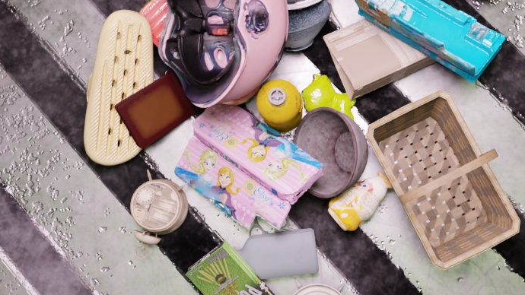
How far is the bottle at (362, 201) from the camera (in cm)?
113.5
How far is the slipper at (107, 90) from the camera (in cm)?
117.9
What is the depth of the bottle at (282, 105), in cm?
111.7
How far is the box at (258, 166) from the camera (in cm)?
112.2
